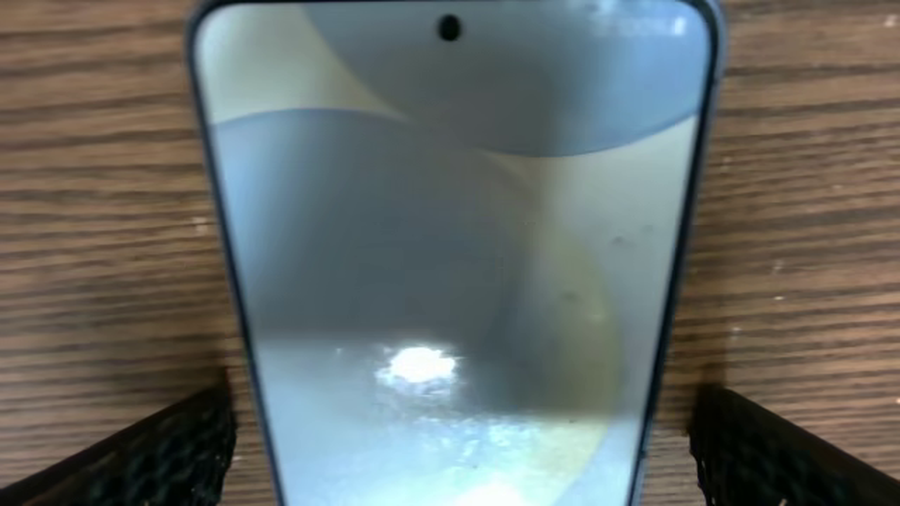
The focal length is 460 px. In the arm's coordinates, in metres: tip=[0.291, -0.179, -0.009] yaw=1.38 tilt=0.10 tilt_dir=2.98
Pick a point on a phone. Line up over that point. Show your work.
Phone: pixel (454, 142)
Going straight down, the gripper lands at: (446, 410)
Gap right in the image ~ 0.001 m
Gap up in the image ~ 0.055 m
Image right, in the arm's axes = (cos(yaw), sin(yaw)) = (cos(1.38), sin(1.38)) = (0.190, 0.982)
Image up, in the arm's axes = (-sin(yaw), cos(yaw)) = (-0.982, 0.190)
Move = gap right * image right + gap up * image up = 0.001 * (0.190, 0.982) + 0.055 * (-0.982, 0.190) = (-0.054, 0.011) m
New position = tip + move = (0.291, -0.179) + (-0.054, 0.011) = (0.237, -0.168) m
Distance to move = sqrt((-0.054)**2 + 0.011**2) = 0.055 m
Already lined up (within 0.02 m)? 0.055 >= 0.02, so no
